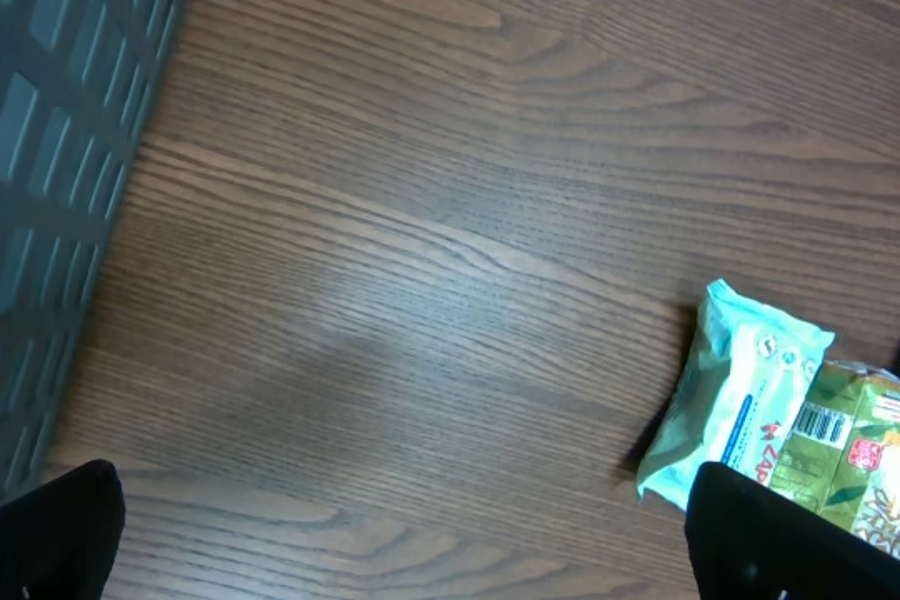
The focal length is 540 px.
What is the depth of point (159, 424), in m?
0.276
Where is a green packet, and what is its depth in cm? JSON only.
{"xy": [850, 469], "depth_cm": 29.1}
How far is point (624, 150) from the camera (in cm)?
30.7
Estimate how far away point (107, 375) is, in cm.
27.3
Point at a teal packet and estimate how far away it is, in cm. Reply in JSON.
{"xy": [757, 349], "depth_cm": 28.1}
